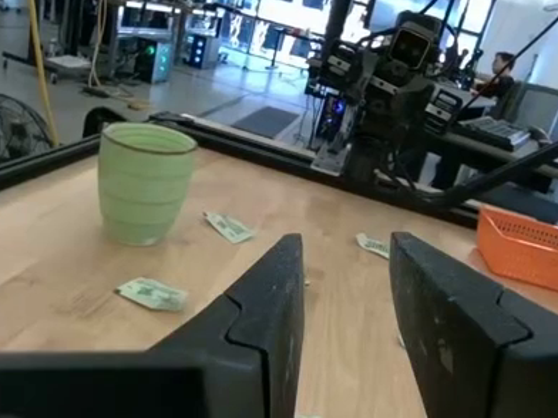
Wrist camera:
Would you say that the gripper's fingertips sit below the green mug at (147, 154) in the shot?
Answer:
Yes
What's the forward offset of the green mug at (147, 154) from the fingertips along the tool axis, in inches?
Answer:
11.3
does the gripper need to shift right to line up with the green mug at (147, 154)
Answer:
No
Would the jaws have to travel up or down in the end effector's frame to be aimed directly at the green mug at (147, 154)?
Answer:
down
